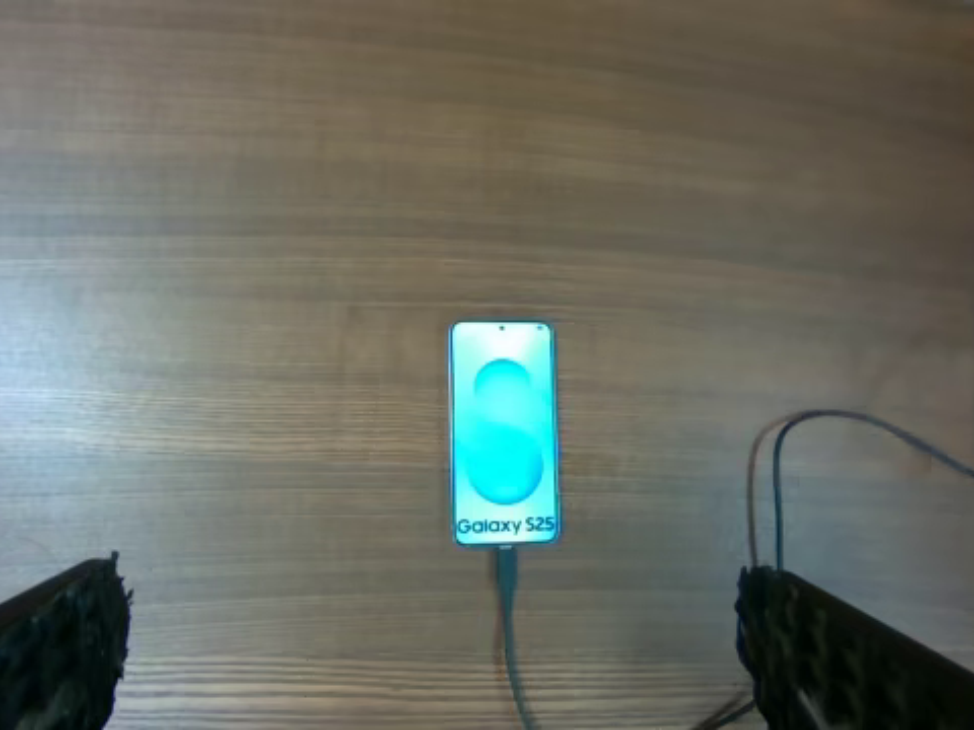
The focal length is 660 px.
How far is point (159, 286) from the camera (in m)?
0.415
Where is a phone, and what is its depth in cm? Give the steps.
Position in the image: (500, 351)
Opposite edges: (502, 323), (506, 544)
Apparent size = √((506 − 502)² + (544 − 323)²) = 221 px
Physical size ≈ 14.4 cm
Depth = focal length × physical size / apparent size = 660 × 14.4 / 221 = 43.0 cm
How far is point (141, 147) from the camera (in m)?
0.423
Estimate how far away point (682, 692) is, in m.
0.438
